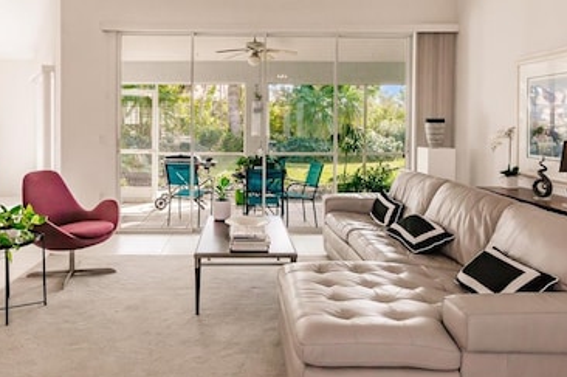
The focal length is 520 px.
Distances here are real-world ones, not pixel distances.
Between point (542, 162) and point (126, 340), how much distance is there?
140 inches

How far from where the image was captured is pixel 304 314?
234 cm

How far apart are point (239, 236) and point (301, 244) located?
221 cm

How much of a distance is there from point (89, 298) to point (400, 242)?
2323mm

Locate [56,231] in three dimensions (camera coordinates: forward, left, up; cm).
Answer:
(392, 171, -32)

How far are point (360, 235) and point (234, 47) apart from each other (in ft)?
9.93

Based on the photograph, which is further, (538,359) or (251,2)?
(251,2)

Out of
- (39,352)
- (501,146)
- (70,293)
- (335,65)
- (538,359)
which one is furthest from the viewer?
(335,65)

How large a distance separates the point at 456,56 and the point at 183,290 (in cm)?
414

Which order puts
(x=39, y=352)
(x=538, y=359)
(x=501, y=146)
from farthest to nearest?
(x=501, y=146)
(x=39, y=352)
(x=538, y=359)

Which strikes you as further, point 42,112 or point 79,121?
point 42,112

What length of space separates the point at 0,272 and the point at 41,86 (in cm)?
361

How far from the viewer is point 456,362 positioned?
2119 millimetres

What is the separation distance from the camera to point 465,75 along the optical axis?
592 centimetres

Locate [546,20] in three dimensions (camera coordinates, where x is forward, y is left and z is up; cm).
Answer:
(440, -222, 143)

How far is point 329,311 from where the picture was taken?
7.87 ft

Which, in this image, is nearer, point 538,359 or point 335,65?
point 538,359

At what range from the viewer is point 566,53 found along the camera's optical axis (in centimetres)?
411

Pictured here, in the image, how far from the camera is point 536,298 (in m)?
2.21

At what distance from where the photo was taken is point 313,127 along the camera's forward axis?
6.25 metres

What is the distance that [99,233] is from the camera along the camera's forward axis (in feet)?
13.8

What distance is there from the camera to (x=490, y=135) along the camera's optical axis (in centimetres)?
545

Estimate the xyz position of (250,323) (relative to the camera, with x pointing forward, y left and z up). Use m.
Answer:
(3.49, 0.22, -0.86)
